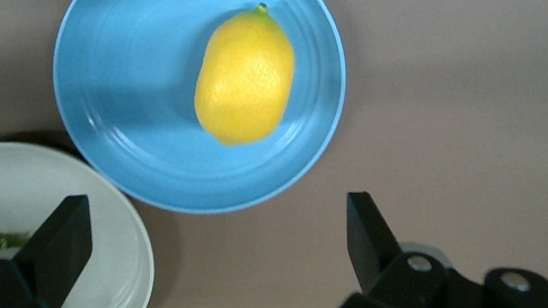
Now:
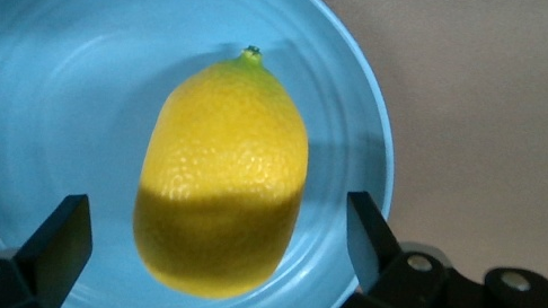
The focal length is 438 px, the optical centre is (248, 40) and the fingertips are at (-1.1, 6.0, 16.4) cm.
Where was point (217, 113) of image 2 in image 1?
[244, 37]
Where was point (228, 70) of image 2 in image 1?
[249, 15]
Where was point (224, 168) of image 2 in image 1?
[248, 66]
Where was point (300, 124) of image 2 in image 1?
[290, 46]
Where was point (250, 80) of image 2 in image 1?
[262, 21]
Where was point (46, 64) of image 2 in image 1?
[134, 18]
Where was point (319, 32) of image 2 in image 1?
out of view
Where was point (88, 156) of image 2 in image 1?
[160, 73]
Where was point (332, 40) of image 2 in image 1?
[310, 1]
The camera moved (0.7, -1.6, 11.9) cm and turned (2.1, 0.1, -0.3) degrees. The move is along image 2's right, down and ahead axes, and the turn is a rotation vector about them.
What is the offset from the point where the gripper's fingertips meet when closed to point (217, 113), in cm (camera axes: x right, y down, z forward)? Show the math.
Same point in image 1: (244, 37)
Lens distortion: small
Without the rotation = (244, 37) rotated by (-2.1, -0.1, 0.3) degrees = (243, 53)
Disparity in y = 53 - 113 = -60 px
Pixels from centre = 53 - 40 = 13 px
Depth = (focal length * move down - pixels from centre * move ahead) / disparity = (438 * (-1.6) - 13 * 11.9) / (-60) = (-700.8 - 154.7) / (-60) = -855.5 / (-60) = 14.3 cm
Right of the camera = (x - centre x) * depth / focal length = (217 - 248) * 14.3 / 438 = -1.0 cm
Down from the camera = (y - centre y) * depth / focal length = (113 - 40) * 14.3 / 438 = 2.4 cm
From the fingertips = (right, down, depth) - fingertips = (-1.0, 2.4, 14.3) - (-1.1, 6.0, 16.4) = (0.1, -3.6, -2.1) cm
Between the fingers? no
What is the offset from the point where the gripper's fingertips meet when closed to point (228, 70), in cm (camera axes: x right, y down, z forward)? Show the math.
Same point in image 1: (249, 15)
Lens distortion: small
Without the rotation = (249, 15) rotated by (-2.1, -0.1, 0.3) degrees = (248, 31)
Disparity in y = 31 - 70 = -39 px
Pixels from centre = 31 - 40 = -9 px
Depth = (focal length * move down - pixels from centre * move ahead) / disparity = (438 * (-1.6) - (-9) * 11.9) / (-39) = (-700.8 - (-107.1)) / (-39) = -593.7 / (-39) = 15.2 cm
Right of the camera = (x - centre x) * depth / focal length = (228 - 248) * 15.2 / 438 = -0.7 cm
Down from the camera = (y - centre y) * depth / focal length = (70 - 40) * 15.2 / 438 = 1.0 cm
From the fingertips = (right, down, depth) - fingertips = (-0.7, 1.0, 15.2) - (-1.1, 6.0, 16.4) = (0.4, -5.0, -1.2) cm
Between the fingers? no
